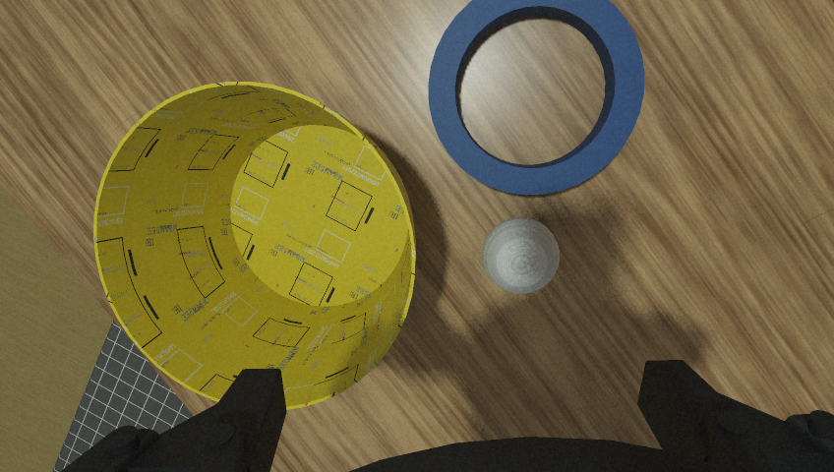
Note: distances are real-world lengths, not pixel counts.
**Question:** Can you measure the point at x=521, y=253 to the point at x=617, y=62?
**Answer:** 100 mm.

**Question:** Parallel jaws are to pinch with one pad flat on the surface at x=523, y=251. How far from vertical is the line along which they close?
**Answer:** 20 degrees.

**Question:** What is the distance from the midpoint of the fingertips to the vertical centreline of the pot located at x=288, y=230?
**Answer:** 93 mm.

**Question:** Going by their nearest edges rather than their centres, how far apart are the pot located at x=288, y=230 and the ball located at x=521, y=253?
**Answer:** 37 mm.

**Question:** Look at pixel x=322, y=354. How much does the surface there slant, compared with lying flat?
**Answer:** 80 degrees.

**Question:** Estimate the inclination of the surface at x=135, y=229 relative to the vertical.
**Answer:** 9 degrees.

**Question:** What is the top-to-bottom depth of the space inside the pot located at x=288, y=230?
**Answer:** 90 mm.

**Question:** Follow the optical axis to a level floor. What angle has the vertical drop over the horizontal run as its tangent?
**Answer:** 76 degrees.

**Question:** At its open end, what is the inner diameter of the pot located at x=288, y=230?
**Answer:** 135 mm.

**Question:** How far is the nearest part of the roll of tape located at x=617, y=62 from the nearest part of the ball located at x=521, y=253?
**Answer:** 13 mm.

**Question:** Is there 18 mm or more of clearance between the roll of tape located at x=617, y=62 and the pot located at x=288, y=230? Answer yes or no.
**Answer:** Yes.

